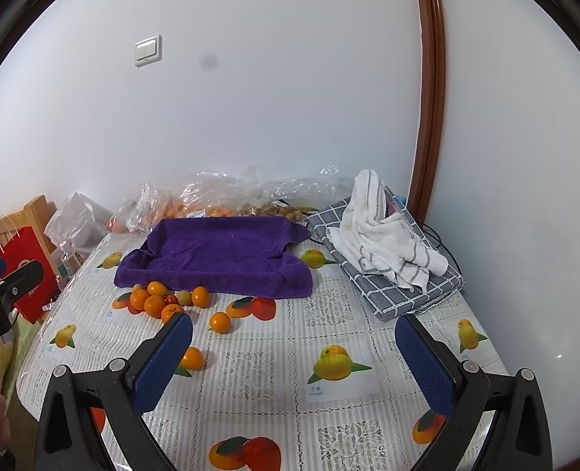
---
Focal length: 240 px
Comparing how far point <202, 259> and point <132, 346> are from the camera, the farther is point <202, 259>.
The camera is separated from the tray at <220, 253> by 498 millimeters.
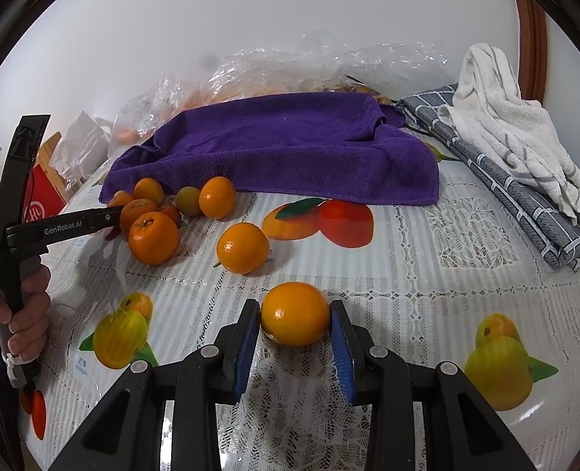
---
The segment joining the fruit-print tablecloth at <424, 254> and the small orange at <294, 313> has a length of 103 millimeters.
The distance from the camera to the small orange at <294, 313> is 100 millimeters.
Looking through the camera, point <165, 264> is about 169 millimeters away.
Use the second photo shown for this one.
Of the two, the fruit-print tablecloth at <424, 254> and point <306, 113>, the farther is point <306, 113>.
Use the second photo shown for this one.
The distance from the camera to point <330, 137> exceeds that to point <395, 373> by 207 millimeters.
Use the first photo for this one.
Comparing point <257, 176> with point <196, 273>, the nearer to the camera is point <196, 273>.
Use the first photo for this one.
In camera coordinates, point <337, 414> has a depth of 225 millimeters.
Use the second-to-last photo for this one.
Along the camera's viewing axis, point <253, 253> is 498 millimeters out.
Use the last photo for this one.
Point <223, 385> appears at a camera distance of 61 millimeters.
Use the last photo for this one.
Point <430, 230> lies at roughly 156 millimeters from the camera.
